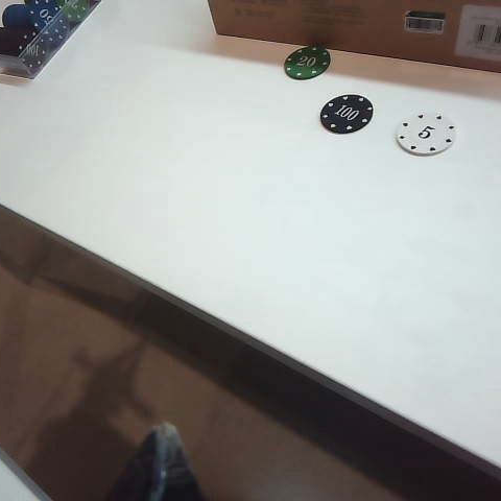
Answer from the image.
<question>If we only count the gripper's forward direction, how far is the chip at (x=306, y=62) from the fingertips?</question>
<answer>36.9 cm</answer>
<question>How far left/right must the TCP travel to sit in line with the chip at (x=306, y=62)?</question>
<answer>8.6 cm right</answer>
